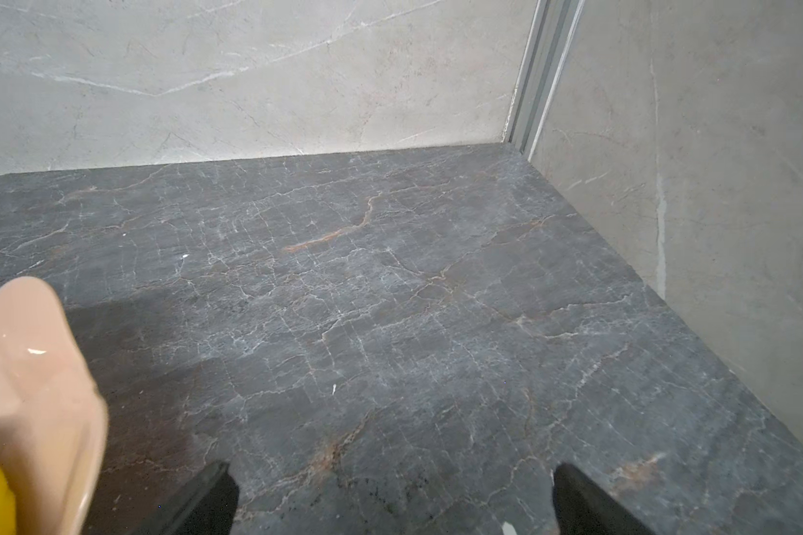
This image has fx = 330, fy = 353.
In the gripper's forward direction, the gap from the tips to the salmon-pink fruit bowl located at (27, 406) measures 5.3 cm.
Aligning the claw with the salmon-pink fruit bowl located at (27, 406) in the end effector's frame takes 17.2 cm to the left and 2.7 cm down.
